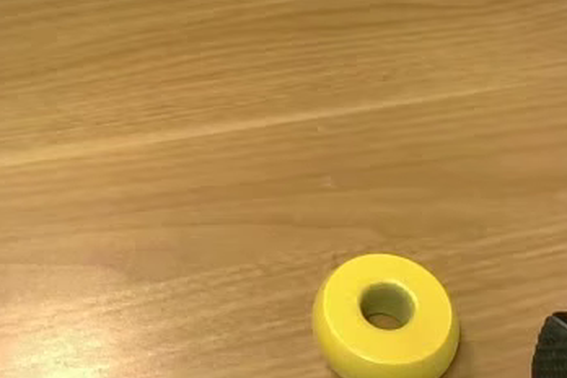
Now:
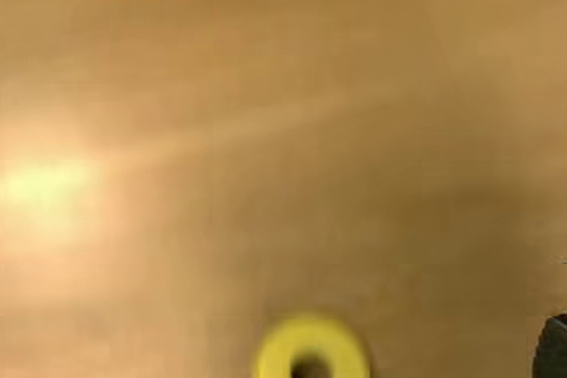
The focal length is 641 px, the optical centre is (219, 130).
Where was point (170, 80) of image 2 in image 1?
[238, 78]
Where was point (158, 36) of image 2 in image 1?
[230, 49]
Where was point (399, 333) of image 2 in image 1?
[493, 292]
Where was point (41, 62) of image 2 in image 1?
[116, 63]
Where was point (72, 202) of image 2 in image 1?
[128, 164]
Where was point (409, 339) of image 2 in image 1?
[506, 299]
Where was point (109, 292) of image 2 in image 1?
[156, 239]
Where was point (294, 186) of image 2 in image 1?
[363, 159]
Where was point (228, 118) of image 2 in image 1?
[295, 106]
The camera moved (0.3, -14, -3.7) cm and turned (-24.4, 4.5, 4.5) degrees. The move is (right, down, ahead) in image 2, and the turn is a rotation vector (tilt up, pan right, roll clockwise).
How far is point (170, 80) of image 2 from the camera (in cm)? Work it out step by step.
In image 1: (238, 78)
Lens distortion: small
With the camera's turn undone = (238, 78) rotated by (24.4, -4.5, -4.5) degrees = (169, -225)
Disparity in y = -225 − 80 = -305 px
Pixels from centre = -225 − 130 = -355 px
Depth = (focal length × move down − pixels from centre × move ahead) ÷ disparity = (641 × (-14) − (-355) × (-3.7)) ÷ (-305) = (-8974 − 1313.5) ÷ (-305) = -10287.5 ÷ (-305) = 33.7 cm
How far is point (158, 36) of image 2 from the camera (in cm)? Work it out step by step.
In image 1: (230, 49)
Lens distortion: small
With the camera's turn undone = (230, 49) rotated by (24.4, -4.5, -4.5) degrees = (157, -263)
Disparity in y = -263 − 36 = -299 px
Pixels from centre = -263 − 130 = -393 px
Depth = (focal length × move down − pixels from centre × move ahead) ÷ disparity = (641 × (-14) − (-393) × (-3.7)) ÷ (-299) = (-8974 − 1454.1) ÷ (-299) = -10428.1 ÷ (-299) = 34.9 cm
